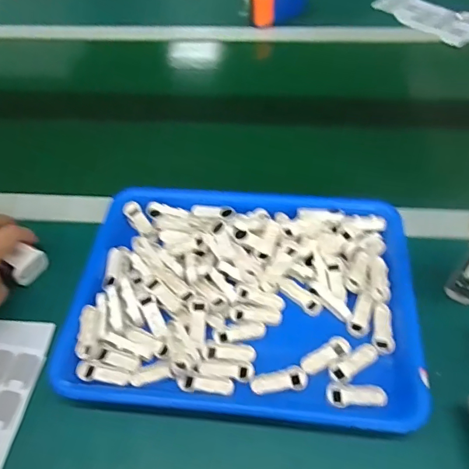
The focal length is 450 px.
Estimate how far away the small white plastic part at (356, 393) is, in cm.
39.9
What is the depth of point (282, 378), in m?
0.410
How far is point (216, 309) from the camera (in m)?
0.449
